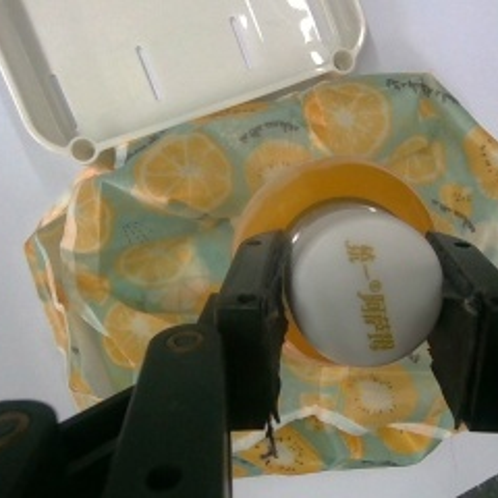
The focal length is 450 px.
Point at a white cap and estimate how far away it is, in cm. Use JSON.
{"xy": [366, 277], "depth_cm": 8.8}
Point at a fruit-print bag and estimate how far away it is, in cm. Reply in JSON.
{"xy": [129, 247], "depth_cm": 26.2}
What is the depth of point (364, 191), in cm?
13.1
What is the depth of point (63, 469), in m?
0.061
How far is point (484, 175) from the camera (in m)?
0.259
